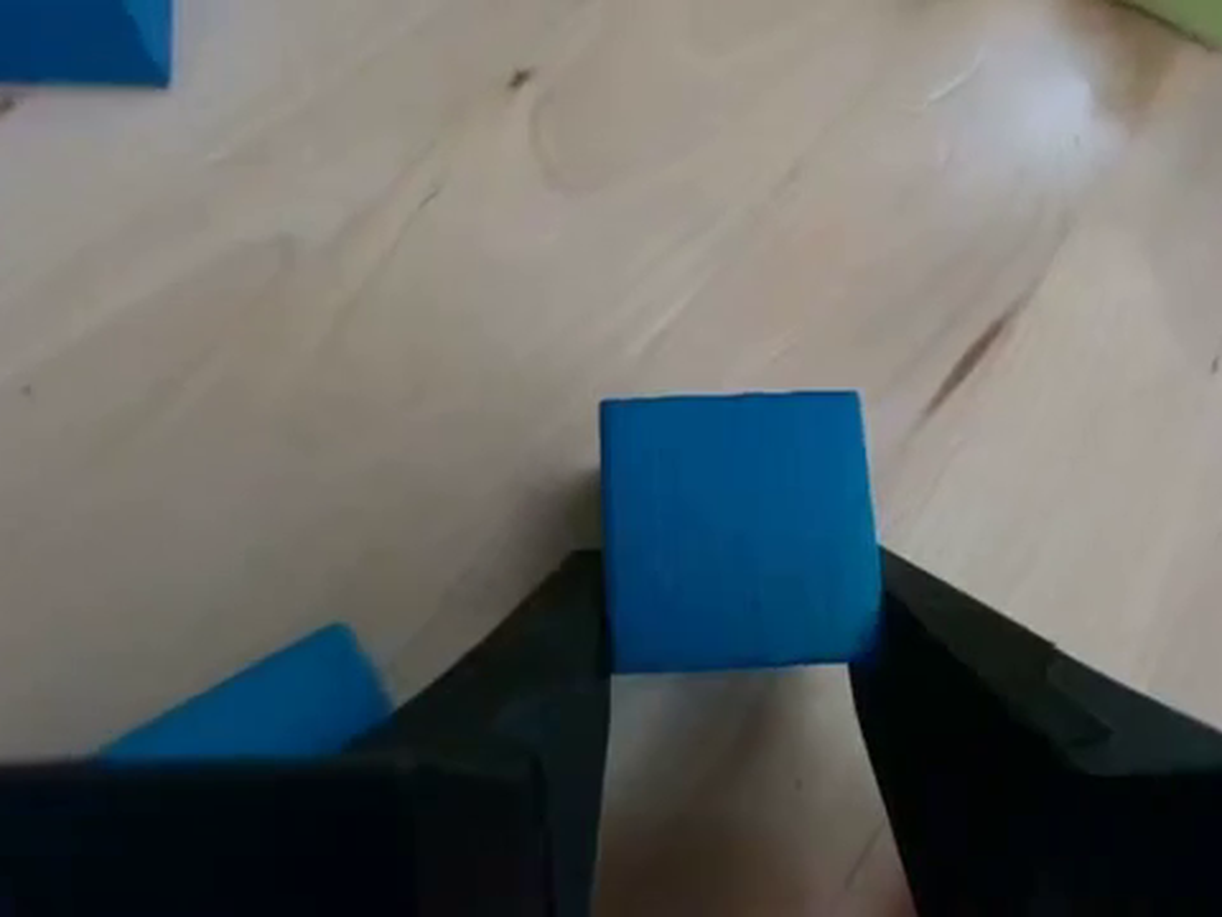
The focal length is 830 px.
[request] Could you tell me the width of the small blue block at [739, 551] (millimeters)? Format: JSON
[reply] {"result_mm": 29}
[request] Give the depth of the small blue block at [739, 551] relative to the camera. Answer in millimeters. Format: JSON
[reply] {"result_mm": 88}
